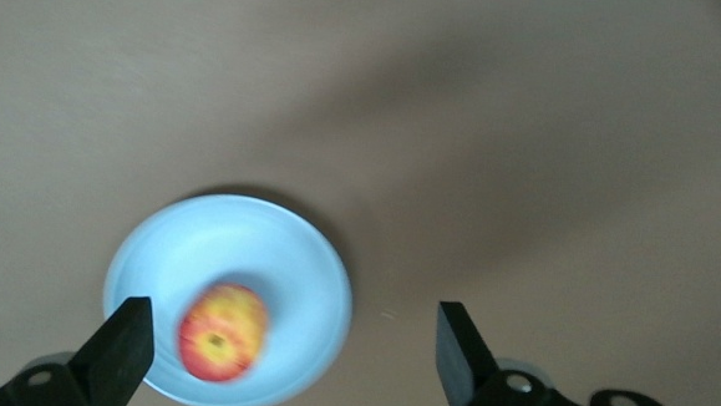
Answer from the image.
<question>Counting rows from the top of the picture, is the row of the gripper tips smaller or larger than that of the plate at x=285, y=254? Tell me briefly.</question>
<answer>The row number is larger for the gripper tips.</answer>
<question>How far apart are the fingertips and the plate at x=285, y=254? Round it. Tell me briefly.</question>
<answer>26 cm away.</answer>
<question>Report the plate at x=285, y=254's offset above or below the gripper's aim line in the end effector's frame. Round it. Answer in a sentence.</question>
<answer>Shift 5 cm down.</answer>
